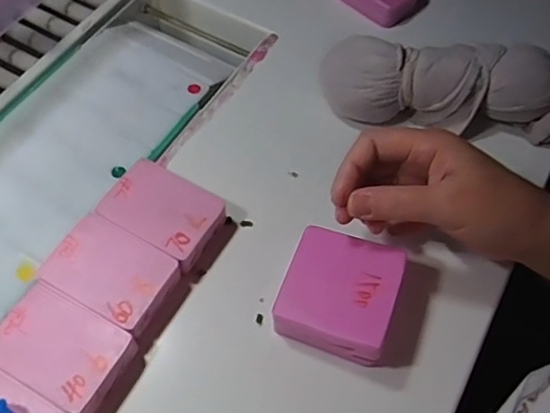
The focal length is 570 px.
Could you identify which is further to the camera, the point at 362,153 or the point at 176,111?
the point at 176,111

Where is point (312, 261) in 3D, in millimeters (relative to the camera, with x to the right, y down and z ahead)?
(24, 35, 363)

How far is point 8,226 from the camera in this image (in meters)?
0.390

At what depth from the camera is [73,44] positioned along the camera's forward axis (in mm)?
487

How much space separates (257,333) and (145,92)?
21.3 cm

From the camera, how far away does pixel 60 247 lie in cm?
36.5

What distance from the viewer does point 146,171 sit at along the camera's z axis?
39.7 centimetres

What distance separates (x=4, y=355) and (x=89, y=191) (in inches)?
4.98

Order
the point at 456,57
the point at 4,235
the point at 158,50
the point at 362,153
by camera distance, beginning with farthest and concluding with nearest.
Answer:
the point at 158,50, the point at 456,57, the point at 4,235, the point at 362,153

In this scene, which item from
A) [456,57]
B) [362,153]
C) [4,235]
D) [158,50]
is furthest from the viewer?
[158,50]

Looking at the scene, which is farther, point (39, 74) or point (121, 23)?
point (121, 23)

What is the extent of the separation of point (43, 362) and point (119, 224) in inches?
3.75

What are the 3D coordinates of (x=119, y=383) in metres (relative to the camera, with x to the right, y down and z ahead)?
(-0.093, 0.107, 0.345)

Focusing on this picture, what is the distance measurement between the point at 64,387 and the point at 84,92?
225mm

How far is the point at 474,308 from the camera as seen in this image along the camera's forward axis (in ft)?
1.265

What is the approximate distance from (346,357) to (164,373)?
0.114 meters

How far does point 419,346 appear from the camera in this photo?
1.224 feet

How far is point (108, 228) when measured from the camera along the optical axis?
1.227 feet

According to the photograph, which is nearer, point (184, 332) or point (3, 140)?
point (184, 332)

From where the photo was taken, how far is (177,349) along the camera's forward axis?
361mm

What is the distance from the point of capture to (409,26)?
1.775 ft

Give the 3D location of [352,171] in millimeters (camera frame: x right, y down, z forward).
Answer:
(46, -21, 340)

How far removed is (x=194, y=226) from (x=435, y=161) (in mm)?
158
